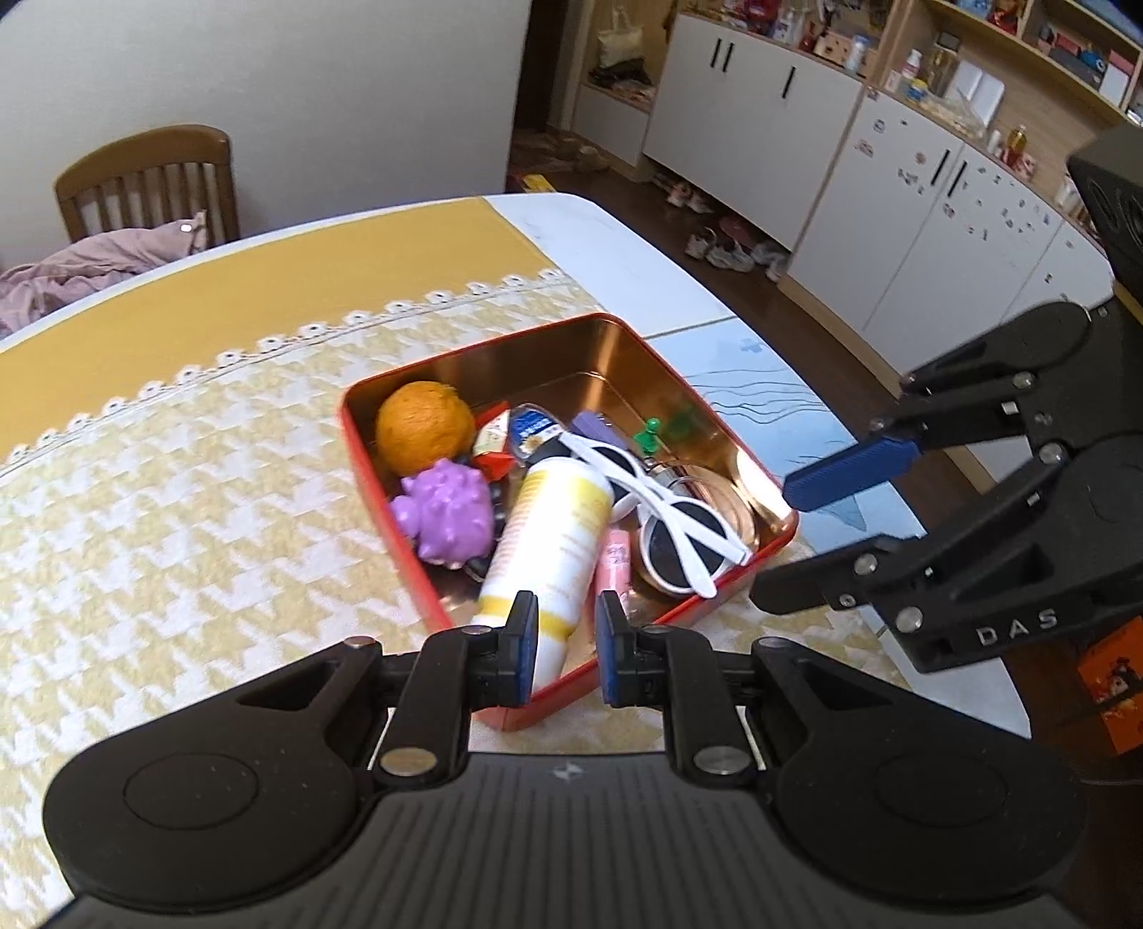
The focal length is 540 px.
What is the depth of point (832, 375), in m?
1.727
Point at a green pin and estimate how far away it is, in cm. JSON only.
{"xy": [649, 432], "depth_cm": 34.6}
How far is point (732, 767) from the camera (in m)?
0.057
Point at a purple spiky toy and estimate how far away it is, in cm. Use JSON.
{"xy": [447, 512], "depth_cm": 24.1}
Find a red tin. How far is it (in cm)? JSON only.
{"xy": [673, 399], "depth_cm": 32.3}
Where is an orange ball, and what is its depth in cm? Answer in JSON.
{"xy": [424, 424], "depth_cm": 26.4}
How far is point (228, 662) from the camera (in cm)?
22.4
